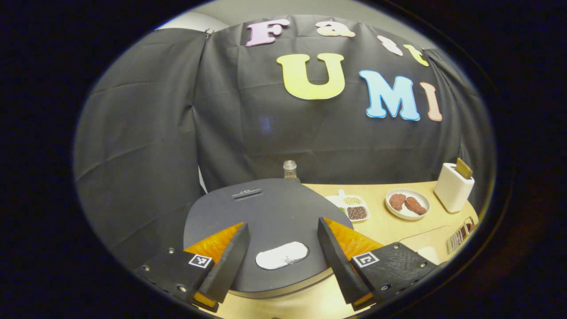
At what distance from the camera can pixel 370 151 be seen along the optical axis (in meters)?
0.620

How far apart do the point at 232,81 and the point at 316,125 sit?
537mm

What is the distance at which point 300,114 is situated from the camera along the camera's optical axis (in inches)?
24.81

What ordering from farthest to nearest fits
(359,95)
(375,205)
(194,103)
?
(194,103) → (359,95) → (375,205)

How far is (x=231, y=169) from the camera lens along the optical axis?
0.780 m

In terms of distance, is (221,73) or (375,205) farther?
(221,73)

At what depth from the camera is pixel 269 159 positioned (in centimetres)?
74.1

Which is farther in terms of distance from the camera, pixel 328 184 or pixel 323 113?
pixel 328 184

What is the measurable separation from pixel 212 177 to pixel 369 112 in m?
0.985

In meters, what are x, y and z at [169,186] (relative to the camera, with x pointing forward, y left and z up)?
(0.520, 0.566, -0.141)

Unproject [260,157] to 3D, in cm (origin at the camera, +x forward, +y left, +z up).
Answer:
(74.8, 12.6, 2.5)

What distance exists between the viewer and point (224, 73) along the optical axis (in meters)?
0.617

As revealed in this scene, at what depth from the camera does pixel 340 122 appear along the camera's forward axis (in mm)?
605

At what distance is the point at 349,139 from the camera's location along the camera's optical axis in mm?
626

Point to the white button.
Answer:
(281, 255)

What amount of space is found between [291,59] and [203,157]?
0.803m

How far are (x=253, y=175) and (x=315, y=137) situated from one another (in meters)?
0.421

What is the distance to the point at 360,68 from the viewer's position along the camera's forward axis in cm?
50.2
